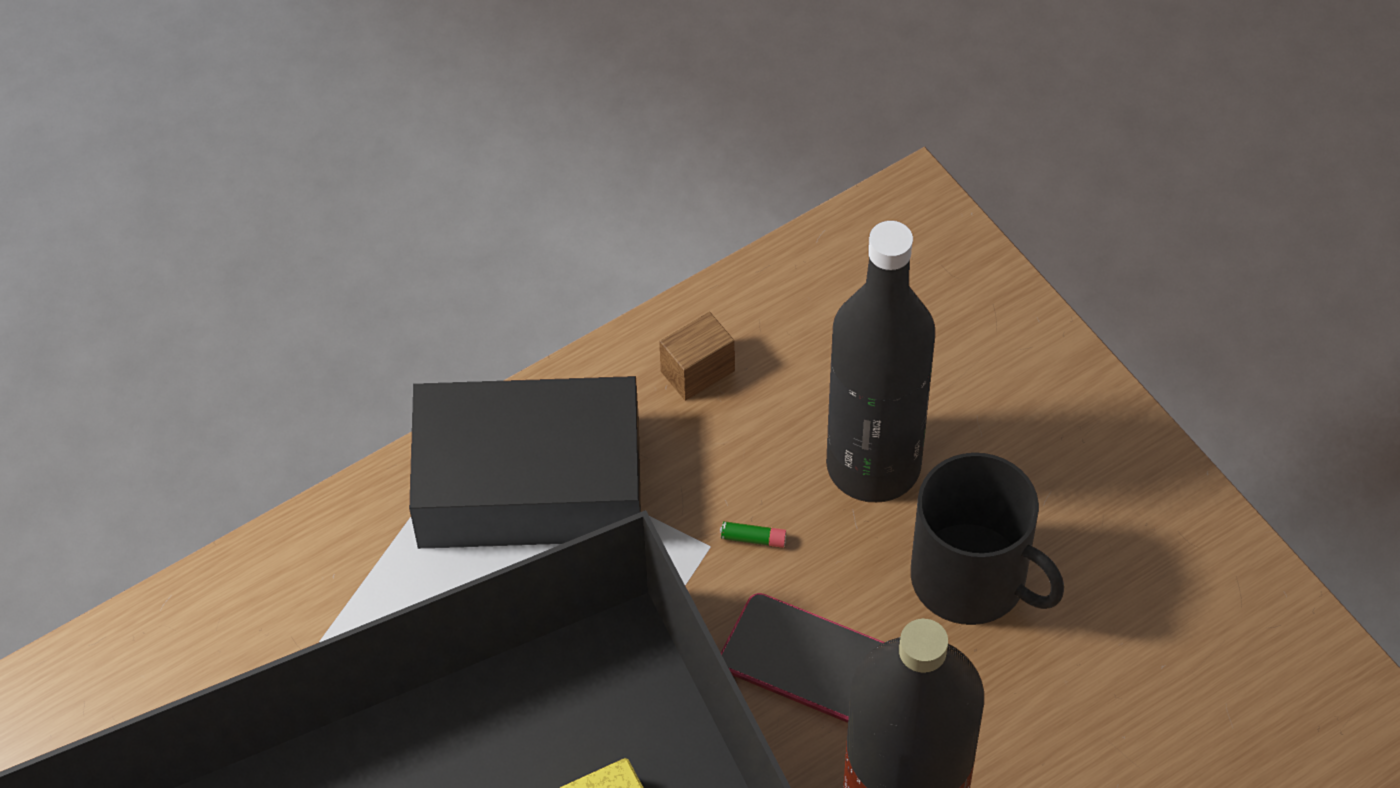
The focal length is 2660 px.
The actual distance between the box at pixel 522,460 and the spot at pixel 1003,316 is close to 0.43 m.
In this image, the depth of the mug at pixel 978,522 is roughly 2.07 m.
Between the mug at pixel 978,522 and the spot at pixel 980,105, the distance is 1.17 m.
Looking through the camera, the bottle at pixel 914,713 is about 1.70 m away.
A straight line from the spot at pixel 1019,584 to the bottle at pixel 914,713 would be 0.33 m long.
